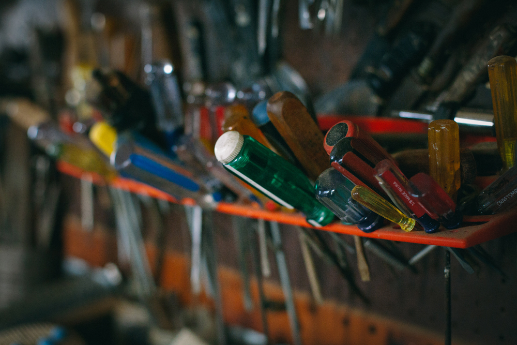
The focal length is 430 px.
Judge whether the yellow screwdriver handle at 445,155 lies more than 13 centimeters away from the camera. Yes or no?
yes
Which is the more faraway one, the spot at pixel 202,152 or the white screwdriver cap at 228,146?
spot at pixel 202,152
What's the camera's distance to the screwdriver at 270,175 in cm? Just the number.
36.1
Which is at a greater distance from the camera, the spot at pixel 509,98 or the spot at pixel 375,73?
spot at pixel 375,73
